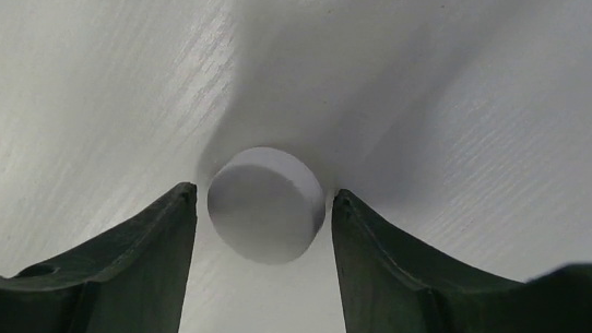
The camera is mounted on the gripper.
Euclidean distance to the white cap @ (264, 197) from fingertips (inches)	0.4
